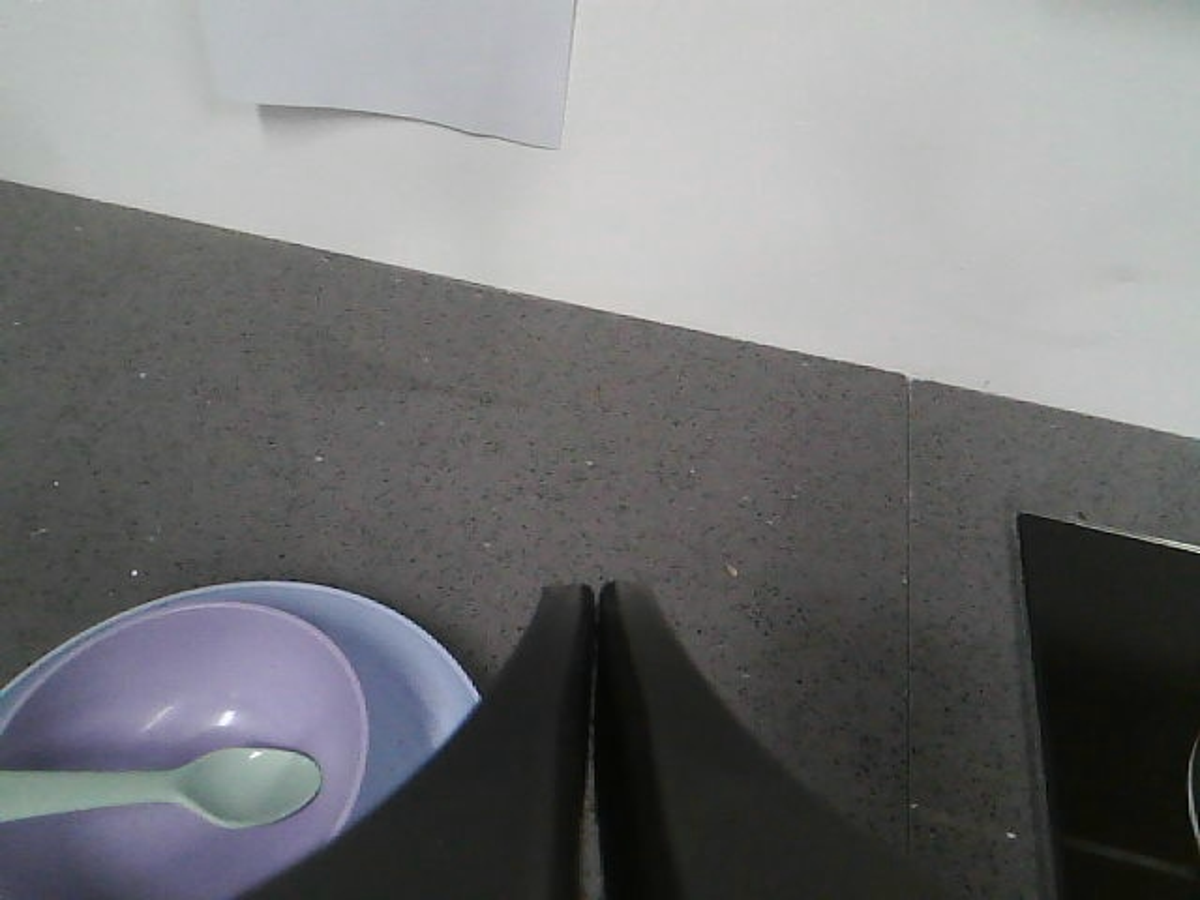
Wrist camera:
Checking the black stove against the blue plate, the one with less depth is the blue plate.
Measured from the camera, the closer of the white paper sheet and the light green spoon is the light green spoon.
